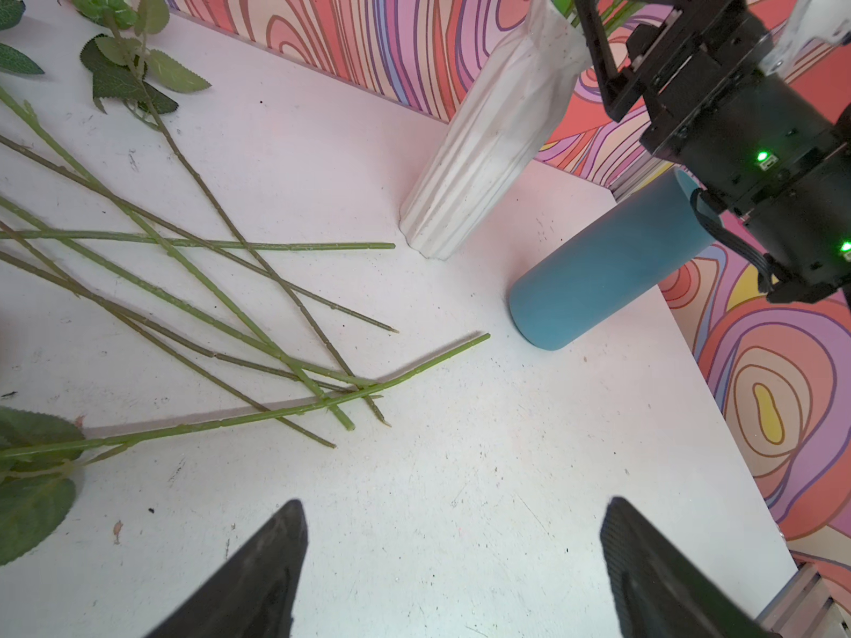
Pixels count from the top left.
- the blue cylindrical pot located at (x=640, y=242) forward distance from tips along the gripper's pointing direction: 26.0 cm.
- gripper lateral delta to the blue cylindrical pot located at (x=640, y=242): Right 17.1 cm.
